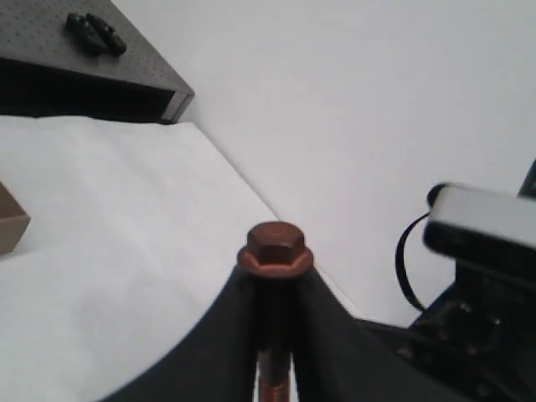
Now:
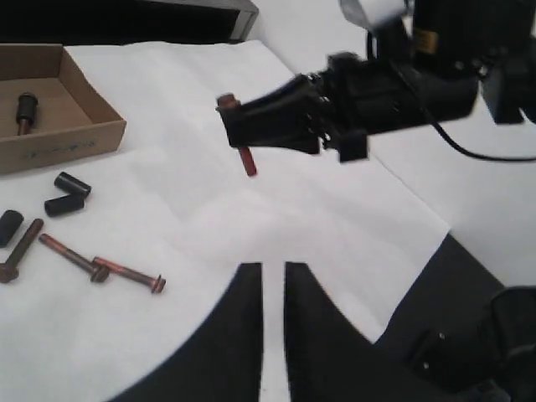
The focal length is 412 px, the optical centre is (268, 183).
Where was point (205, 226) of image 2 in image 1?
[121, 353]
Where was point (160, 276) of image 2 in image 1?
out of view
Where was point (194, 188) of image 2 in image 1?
[110, 300]
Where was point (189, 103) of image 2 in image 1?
[112, 190]
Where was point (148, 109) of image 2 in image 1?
[61, 196]
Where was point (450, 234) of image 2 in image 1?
hidden
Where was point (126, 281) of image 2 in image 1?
out of view
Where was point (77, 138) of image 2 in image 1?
out of view
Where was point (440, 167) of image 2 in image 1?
[373, 270]
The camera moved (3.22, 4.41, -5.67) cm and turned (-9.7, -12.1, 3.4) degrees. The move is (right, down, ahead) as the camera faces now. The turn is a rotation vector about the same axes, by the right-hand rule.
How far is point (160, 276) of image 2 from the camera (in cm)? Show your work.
In image 1: out of view, so can't triangulate
Estimated depth ≈ 39.5 cm
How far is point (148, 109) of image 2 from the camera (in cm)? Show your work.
In image 1: (61, 196)
Lens distortion: small
With the camera's turn undone = (61, 196) rotated by (9.7, 12.1, -3.4) degrees = (159, 136)
Disparity in y = 136 - 109 = 27 px
Pixels from centre = 136 - 183 = -47 px
Depth = (focal length * move down - pixels from centre * move ahead) / disparity = (412 * 4.41 - (-47) * (-5.67)) / 27 = (1816.92 - 266.49) / 27 = 1550.43 / 27 = 57.4 cm
